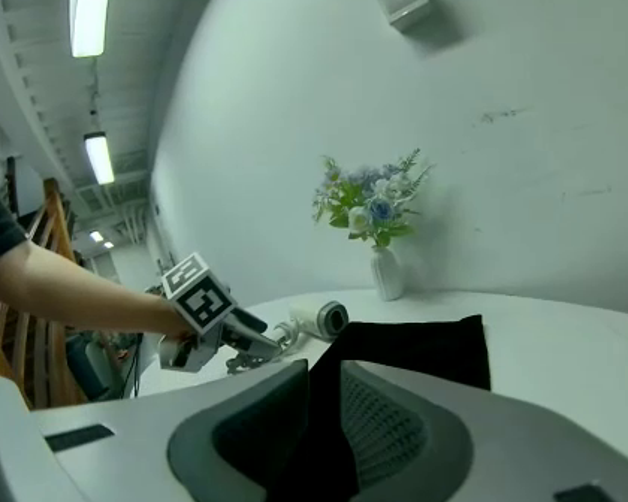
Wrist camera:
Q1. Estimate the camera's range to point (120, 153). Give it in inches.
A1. 87.7

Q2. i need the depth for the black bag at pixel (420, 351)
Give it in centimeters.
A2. 29.3

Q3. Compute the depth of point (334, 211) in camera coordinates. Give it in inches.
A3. 17.2

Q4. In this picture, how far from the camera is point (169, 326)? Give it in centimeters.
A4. 28.7

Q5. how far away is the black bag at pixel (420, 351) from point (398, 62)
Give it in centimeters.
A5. 53.7

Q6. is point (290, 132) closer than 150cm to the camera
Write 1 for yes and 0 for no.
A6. 1

